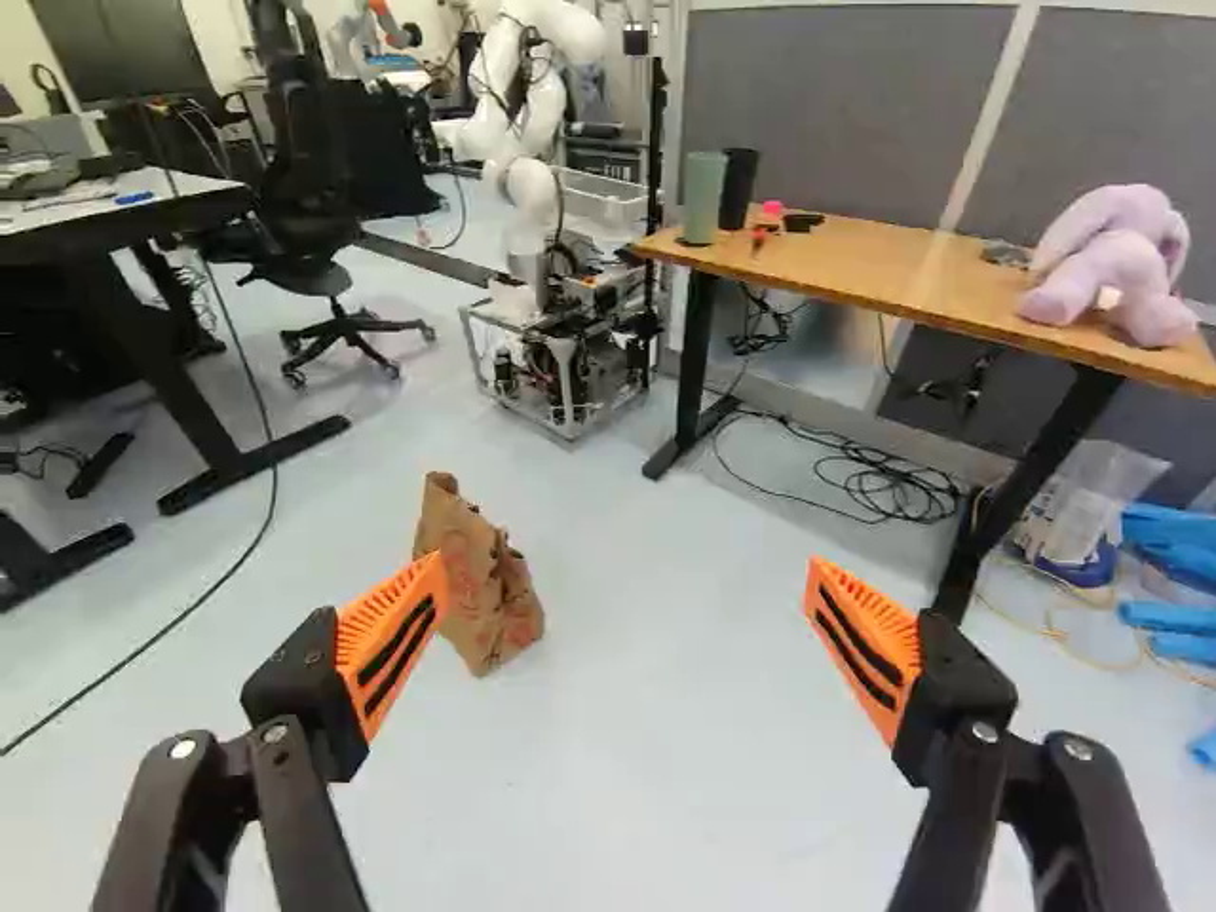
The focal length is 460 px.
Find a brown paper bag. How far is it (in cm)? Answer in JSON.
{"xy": [491, 603], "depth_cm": 91.2}
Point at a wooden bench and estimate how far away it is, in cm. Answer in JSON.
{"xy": [876, 278], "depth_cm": 89.9}
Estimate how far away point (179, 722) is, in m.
0.913
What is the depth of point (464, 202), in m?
4.563
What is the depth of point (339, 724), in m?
0.115
